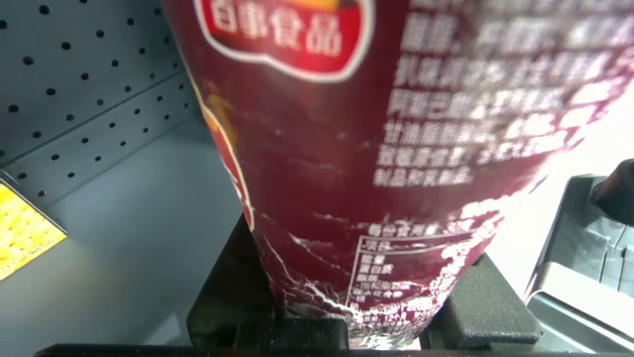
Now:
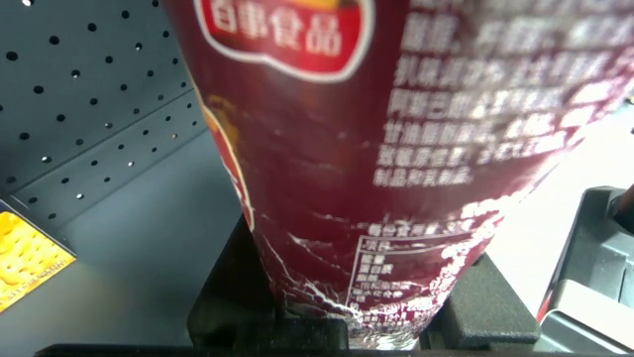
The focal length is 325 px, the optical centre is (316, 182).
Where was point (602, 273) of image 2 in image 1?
[585, 255]
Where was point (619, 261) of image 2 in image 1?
[601, 244]
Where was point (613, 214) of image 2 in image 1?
[596, 200]
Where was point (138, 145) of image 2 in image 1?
[129, 124]
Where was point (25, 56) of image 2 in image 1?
[14, 25]
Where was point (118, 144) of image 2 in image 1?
[109, 122]
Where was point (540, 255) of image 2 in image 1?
[526, 239]
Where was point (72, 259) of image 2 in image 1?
[63, 236]
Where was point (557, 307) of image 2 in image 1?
[541, 288]
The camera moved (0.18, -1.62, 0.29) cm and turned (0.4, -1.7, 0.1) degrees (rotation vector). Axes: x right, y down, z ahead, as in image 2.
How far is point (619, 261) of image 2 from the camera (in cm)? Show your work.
Same point in image 1: (601, 244)
Lens distortion: small
Without the rotation = (601, 244) rotated by (-0.4, 1.7, -0.1) degrees = (619, 248)
Shift in y = 248 - 261 = -13 px
Pixels from centre = 248 - 182 = 66 px
Depth = (focal length × move down - pixels from centre × move ahead) / shift = (325 × (-1.62) - 66 × 0.29) / (-13) = (-526.5 - 19.14) / (-13) = -545.64 / (-13) = 42.0 cm
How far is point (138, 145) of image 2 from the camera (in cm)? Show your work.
Same point in image 1: (129, 124)
Lens distortion: small
Without the rotation = (129, 124) rotated by (-0.4, 1.7, -0.1) degrees = (142, 128)
Shift in y = 128 - 145 = -17 px
Pixels from centre = 128 - 182 = -54 px
Depth = (focal length × move down - pixels from centre × move ahead) / shift = (325 × (-1.62) - (-54) × 0.29) / (-17) = (-526.5 - (-15.66)) / (-17) = -510.84 / (-17) = 30.0 cm
